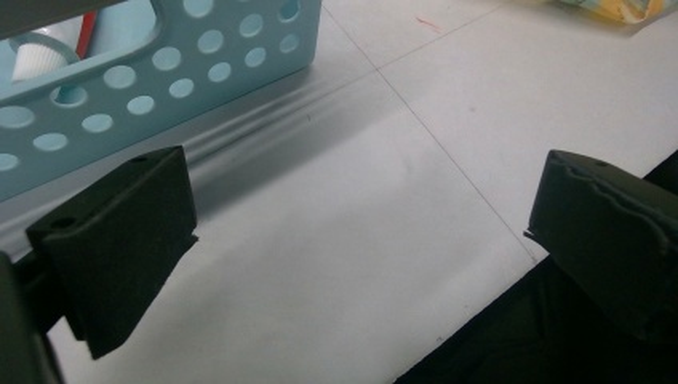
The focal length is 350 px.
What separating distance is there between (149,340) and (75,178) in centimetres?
6.7

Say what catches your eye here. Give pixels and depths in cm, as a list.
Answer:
- basket wall [120,72]: 10.4 cm

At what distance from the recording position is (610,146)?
161 mm

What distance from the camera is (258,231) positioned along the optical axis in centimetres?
13.1

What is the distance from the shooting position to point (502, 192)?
147 mm

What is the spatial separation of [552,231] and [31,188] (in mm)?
168

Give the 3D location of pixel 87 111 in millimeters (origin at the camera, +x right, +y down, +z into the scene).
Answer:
(-80, -26, 109)

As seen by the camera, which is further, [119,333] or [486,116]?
[486,116]

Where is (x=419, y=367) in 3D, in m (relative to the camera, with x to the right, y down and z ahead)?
(0.028, 0.060, 0.118)

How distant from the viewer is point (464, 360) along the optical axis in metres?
0.12

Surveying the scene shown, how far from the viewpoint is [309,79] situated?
15.9cm

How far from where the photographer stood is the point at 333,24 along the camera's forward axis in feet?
0.56

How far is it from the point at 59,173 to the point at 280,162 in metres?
0.08

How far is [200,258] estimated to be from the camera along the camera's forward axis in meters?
0.12

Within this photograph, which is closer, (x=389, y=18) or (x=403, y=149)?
(x=403, y=149)

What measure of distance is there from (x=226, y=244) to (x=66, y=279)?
75 mm

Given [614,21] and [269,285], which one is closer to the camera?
[269,285]

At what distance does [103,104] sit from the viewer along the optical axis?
110mm
